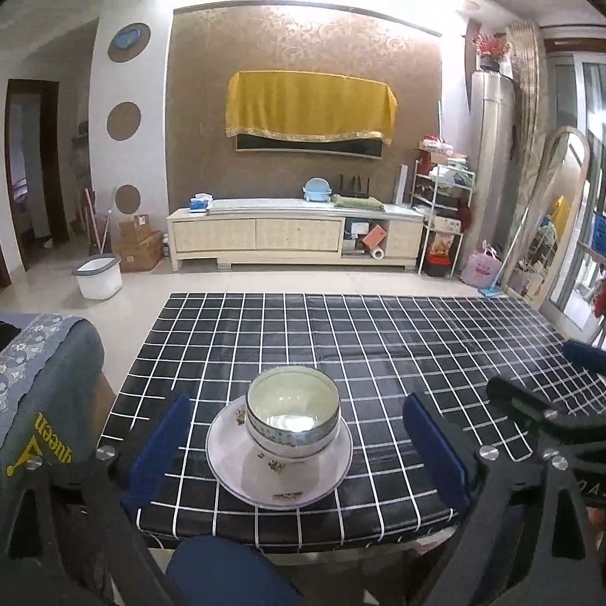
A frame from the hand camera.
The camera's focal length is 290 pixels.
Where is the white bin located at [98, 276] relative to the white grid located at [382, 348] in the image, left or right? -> Left
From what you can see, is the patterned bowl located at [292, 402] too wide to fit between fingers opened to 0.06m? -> Yep
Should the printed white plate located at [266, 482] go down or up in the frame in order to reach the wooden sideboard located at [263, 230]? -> Up
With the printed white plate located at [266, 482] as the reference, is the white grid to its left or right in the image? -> Right
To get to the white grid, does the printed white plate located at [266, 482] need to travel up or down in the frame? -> Up
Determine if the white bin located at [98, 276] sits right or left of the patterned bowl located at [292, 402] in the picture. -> Left
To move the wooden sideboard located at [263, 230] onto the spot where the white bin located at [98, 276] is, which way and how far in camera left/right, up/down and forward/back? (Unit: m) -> Left by 0.956m; down by 0.306m; back by 0.364m
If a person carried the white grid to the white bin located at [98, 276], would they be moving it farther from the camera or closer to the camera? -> Farther
